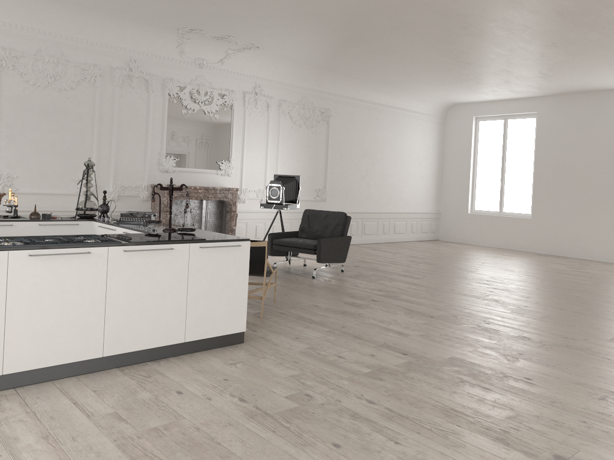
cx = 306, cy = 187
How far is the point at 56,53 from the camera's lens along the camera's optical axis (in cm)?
803

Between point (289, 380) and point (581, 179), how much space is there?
425 inches

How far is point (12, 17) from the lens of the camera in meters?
7.59

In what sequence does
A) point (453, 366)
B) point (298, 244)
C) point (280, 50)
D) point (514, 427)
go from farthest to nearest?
1. point (280, 50)
2. point (298, 244)
3. point (453, 366)
4. point (514, 427)

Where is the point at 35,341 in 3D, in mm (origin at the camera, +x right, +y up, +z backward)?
(-1728, -982, -3376)

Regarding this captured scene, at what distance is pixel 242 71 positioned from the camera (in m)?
10.3

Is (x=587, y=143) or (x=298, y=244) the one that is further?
(x=587, y=143)

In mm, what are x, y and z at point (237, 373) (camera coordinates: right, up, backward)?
(-496, -1322, -3767)

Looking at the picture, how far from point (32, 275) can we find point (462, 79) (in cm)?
999

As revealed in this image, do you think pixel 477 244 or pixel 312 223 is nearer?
pixel 312 223

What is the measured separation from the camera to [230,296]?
4.36m

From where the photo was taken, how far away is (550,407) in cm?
344

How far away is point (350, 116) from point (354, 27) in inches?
171

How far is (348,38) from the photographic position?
8.75m

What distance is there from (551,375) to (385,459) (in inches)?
79.6

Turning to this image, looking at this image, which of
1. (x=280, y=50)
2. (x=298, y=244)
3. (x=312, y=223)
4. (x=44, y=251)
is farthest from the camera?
(x=280, y=50)

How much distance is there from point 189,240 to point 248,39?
5.83 meters

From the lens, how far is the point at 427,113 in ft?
47.2

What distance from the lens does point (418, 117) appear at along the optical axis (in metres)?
14.1

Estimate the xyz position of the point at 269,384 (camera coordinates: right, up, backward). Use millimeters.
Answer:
(-253, -1335, -3585)

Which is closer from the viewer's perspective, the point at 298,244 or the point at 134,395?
the point at 134,395

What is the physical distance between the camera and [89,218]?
5626 mm

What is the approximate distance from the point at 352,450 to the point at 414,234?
11.8m
